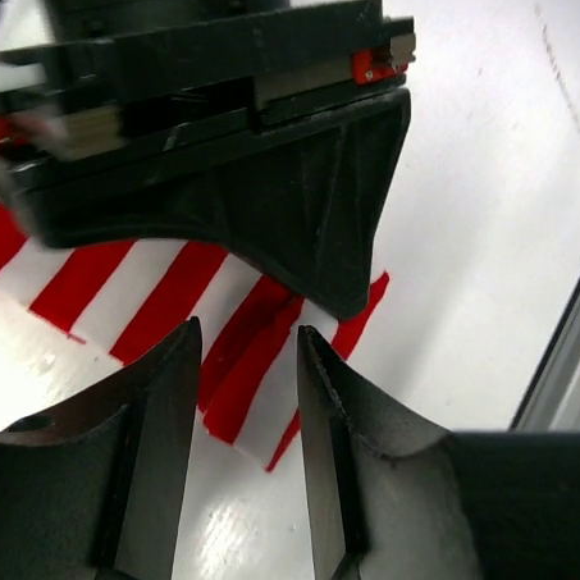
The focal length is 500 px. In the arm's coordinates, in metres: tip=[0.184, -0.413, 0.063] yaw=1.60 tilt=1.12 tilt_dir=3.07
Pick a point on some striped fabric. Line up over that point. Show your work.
Striped fabric: pixel (120, 295)
Going straight down, the gripper lands at: (227, 348)
Error right in the picture ≈ -0.041 m
Error up in the picture ≈ 0.018 m
Picture right, in the arm's axes = (cos(yaw), sin(yaw)) = (cos(1.60), sin(1.60)) = (-0.029, 1.000)
Picture up, in the arm's axes = (-sin(yaw), cos(yaw)) = (-1.000, -0.029)
Move = error right · picture right + error up · picture up = -0.041 · (-0.029, 1.000) + 0.018 · (-1.000, -0.029) = (-0.017, -0.042) m
New position = tip + move = (0.184, -0.413) + (-0.017, -0.042) = (0.167, -0.455) m
Length of the move = √((-0.017)² + (-0.042)²) = 0.045 m
Lined up before moving (within 0.02 m)? 0.045 ≥ 0.02, so no
